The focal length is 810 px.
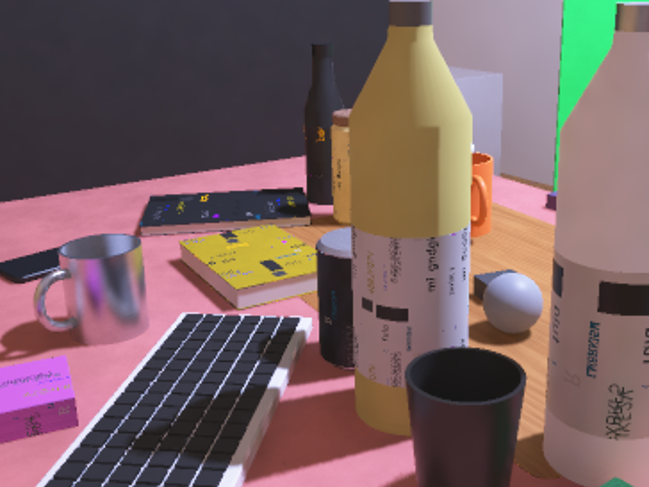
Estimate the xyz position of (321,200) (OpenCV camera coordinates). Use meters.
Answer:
(-0.003, -0.063, 1.195)

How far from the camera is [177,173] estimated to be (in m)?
1.393

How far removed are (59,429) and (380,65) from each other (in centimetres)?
36.6

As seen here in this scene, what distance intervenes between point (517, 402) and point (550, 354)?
0.106 m

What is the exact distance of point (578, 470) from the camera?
0.536 m

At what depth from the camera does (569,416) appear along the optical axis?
0.531 meters

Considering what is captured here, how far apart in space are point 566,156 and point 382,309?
0.564ft

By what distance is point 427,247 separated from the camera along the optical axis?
1.827 ft

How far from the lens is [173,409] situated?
0.626 m

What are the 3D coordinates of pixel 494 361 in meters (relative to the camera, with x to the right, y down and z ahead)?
(0.104, 0.072, 0.492)

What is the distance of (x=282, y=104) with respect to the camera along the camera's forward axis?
1457 millimetres

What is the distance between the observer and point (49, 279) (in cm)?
74.5

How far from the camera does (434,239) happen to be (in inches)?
21.91
